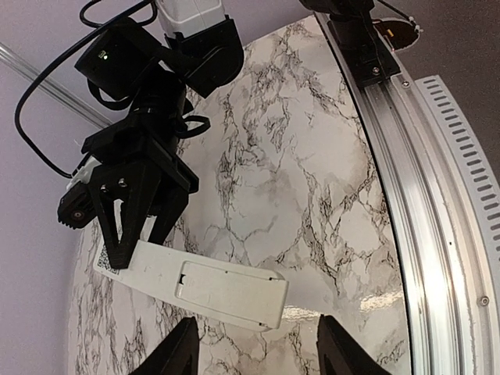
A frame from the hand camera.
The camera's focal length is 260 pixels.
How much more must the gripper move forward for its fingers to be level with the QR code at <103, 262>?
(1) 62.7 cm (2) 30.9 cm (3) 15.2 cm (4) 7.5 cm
(4) 7.5 cm
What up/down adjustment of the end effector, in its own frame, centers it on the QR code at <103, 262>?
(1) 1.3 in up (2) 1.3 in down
(2) 1.3 in down
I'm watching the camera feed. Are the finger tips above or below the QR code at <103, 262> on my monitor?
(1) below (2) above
(1) below
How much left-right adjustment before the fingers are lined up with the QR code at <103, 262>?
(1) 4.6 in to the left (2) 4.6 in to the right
(1) 4.6 in to the left
